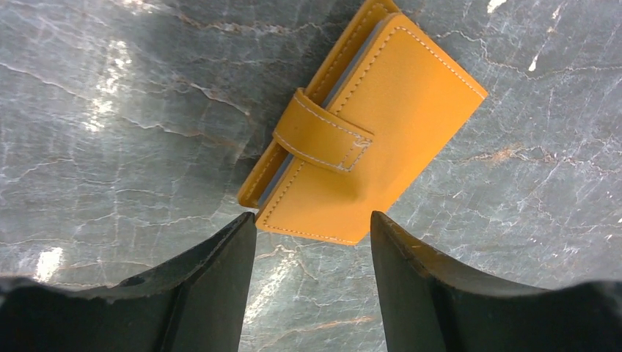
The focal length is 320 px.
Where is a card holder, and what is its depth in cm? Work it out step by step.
Location: (387, 102)
Edge pixels: (267, 230), (432, 41)
Apparent size = sqrt((432 - 267)^2 + (230 - 41)^2) = 251 px
Real size: about 10.2 cm
Distance = focal length * real size / apparent size = 320 * 10.2 / 251 = 13.0 cm
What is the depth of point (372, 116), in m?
0.125
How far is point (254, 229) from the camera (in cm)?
13.7
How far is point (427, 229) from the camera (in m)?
0.220
